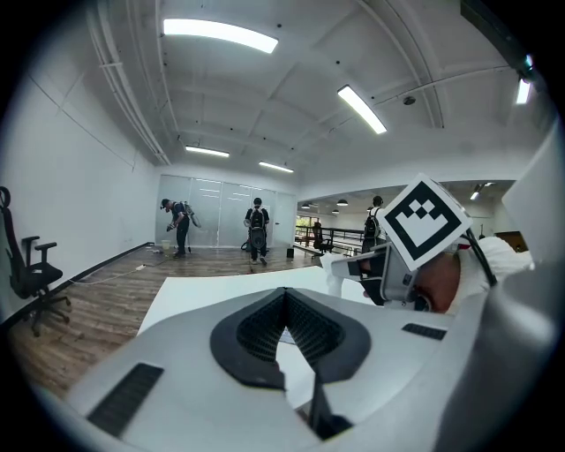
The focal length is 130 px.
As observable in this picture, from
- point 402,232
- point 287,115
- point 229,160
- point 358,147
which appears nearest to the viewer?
point 402,232

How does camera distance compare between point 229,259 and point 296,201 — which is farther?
point 296,201

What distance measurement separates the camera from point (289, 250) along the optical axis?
4043 mm

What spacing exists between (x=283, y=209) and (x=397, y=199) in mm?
5503

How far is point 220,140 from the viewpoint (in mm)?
3685

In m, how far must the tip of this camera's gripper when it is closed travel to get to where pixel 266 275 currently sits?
0.62

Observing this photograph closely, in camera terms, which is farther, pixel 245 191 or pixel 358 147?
pixel 245 191

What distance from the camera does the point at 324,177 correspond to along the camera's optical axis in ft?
14.61

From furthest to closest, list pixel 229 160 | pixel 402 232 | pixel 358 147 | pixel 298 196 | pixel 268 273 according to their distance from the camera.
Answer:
pixel 298 196 → pixel 229 160 → pixel 358 147 → pixel 268 273 → pixel 402 232

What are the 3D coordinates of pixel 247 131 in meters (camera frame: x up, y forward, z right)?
(2.813, 3.468, -1.070)

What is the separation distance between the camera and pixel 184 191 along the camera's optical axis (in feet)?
12.37

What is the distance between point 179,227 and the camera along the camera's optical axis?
3.10m

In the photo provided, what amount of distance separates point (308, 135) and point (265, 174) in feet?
7.46

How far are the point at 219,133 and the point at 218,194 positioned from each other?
6.541ft

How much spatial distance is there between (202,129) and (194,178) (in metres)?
1.65

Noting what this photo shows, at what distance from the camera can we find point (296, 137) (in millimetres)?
3621

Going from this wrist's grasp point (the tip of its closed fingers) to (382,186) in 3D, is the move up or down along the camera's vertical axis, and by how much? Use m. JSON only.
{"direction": "up", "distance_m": 0.981}

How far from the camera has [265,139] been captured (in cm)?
381.9

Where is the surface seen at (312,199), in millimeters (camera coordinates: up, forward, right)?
(1009, 5017, 1149)

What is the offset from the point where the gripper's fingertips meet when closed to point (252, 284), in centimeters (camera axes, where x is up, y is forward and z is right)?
(-21.9, 45.9, -15.0)

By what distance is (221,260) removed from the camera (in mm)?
3082

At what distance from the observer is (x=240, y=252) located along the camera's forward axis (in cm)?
416.5

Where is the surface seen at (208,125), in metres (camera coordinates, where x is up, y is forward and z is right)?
(2.888, 3.037, -2.156)

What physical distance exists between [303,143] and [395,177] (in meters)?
2.90

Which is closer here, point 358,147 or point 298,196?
point 358,147

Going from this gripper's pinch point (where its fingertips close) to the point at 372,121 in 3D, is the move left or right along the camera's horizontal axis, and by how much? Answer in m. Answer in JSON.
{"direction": "right", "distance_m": 1.428}

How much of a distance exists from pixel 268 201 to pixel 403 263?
17.303 feet
